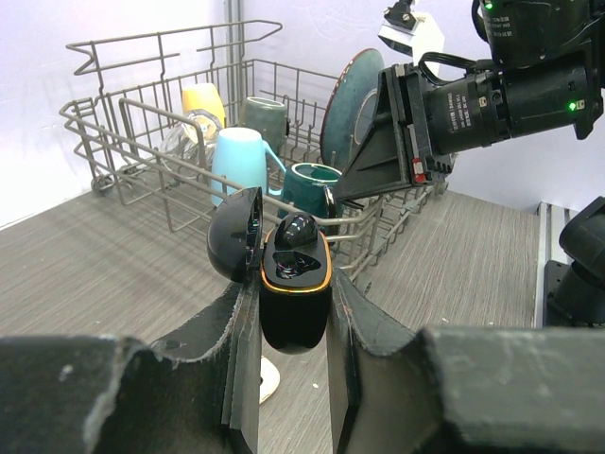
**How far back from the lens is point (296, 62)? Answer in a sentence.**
Its depth is about 32 in.

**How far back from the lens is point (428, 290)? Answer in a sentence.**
Its depth is about 19 in.

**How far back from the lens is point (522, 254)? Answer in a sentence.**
Its depth is about 22 in.

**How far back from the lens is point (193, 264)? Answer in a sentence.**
Its depth is about 20 in.

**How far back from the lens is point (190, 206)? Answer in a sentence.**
Its depth is about 24 in.

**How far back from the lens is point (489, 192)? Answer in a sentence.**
Its depth is about 29 in.

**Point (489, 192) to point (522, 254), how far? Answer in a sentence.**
The distance is about 8 in.

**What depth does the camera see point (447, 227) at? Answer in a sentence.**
I'd say 24 in.

